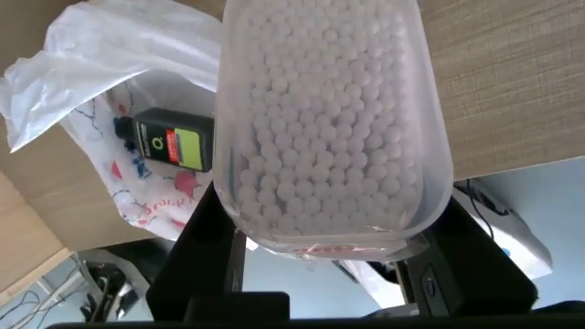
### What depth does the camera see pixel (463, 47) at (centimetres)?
27.3cm.

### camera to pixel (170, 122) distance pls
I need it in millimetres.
378mm.

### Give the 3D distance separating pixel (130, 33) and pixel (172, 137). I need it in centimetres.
12.9cm.

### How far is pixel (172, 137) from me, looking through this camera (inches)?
15.0in.

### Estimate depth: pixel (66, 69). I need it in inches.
10.8in.

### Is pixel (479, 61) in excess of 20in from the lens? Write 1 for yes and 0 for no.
0

